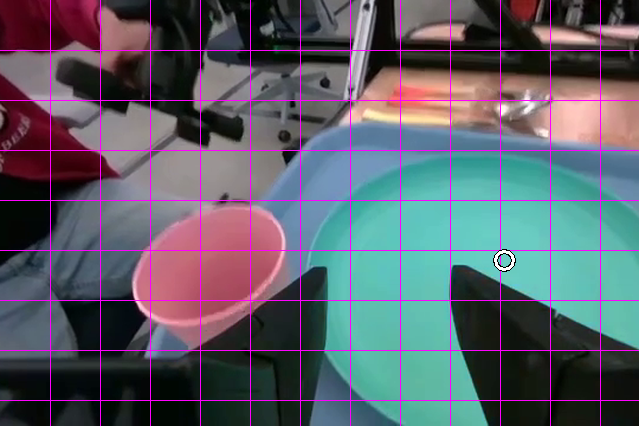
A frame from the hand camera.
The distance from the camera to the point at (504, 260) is 11.8 inches.
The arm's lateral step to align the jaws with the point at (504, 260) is 4.3 inches right.
